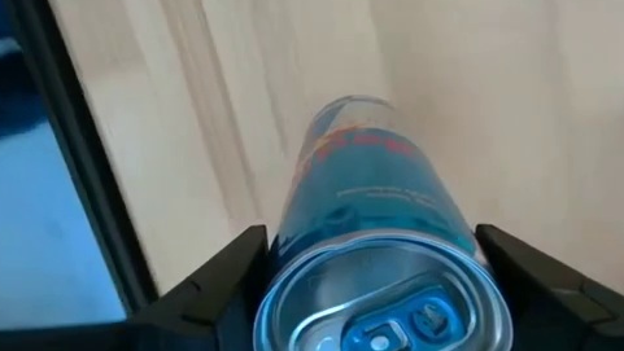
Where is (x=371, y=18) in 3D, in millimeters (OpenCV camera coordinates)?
(34, -90, 241)

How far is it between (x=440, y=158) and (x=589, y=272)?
117 millimetres

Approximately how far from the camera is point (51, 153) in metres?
1.087

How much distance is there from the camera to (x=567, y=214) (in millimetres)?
243

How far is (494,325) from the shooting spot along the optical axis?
80mm

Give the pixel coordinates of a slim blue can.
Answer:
(371, 209)

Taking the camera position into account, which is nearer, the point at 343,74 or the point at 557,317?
the point at 557,317

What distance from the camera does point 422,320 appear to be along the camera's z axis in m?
0.080

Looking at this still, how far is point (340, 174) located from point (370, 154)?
0.045 feet

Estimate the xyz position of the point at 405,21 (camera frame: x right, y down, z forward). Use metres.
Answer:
(0.053, -0.088, 0.237)

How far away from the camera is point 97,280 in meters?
1.177

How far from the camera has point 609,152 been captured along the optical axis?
23.2 cm

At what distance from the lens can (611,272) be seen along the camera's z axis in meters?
0.245

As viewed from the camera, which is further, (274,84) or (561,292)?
(274,84)

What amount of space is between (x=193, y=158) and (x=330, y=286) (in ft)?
0.716

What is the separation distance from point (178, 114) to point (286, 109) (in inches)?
2.82

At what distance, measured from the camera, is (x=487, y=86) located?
23.6cm

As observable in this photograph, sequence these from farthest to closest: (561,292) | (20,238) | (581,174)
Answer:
(20,238), (581,174), (561,292)
